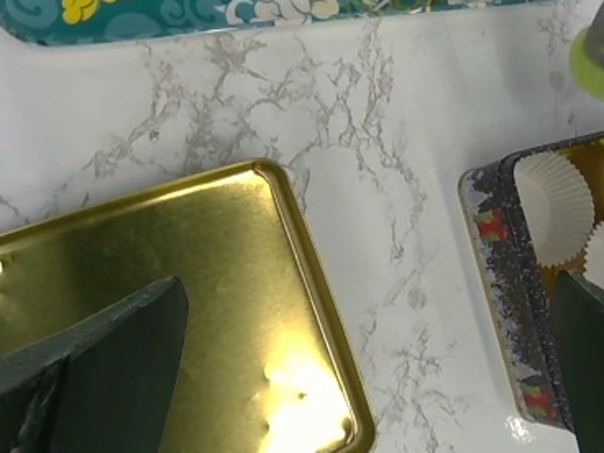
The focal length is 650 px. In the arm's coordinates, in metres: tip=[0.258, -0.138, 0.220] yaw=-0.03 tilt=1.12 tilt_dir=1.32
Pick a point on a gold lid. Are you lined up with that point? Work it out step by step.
Gold lid: pixel (232, 325)
Going straight down, the gripper lands at: (208, 318)
Error right in the image: about 0.013 m
Error up in the image: about -0.004 m
Image right, in the arm's axes = (cos(yaw), sin(yaw)) = (cos(-0.03), sin(-0.03)) = (1.000, -0.030)
Image up, in the arm's axes = (-sin(yaw), cos(yaw)) = (0.030, 1.000)
Move = error right * image right + error up * image up = 0.013 * (1.000, -0.030) + (-0.004) * (0.030, 1.000) = (0.013, -0.004) m
New position = tip + move = (0.258, -0.138) + (0.013, -0.004) = (0.271, -0.142) m
Distance to move = sqrt(0.013^2 + (-0.004)^2) = 0.014 m
Lined up (within 0.02 m)? 0.014 < 0.02, so yes
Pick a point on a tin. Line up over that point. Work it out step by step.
Tin: pixel (503, 260)
Going straight down, the gripper lands at: (208, 318)
Error right in the image: about 0.171 m
Error up in the image: about 0.035 m
Image right, in the arm's axes = (cos(yaw), sin(yaw)) = (cos(-0.03), sin(-0.03)) = (1.000, -0.030)
Image up, in the arm's axes = (-sin(yaw), cos(yaw)) = (0.030, 1.000)
Move = error right * image right + error up * image up = 0.171 * (1.000, -0.030) + 0.035 * (0.030, 1.000) = (0.172, 0.030) m
New position = tip + move = (0.258, -0.138) + (0.172, 0.030) = (0.430, -0.108) m
Distance to move = sqrt(0.172^2 + 0.030^2) = 0.175 m
Already lined up (within 0.02 m)? 0.175 >= 0.02, so no
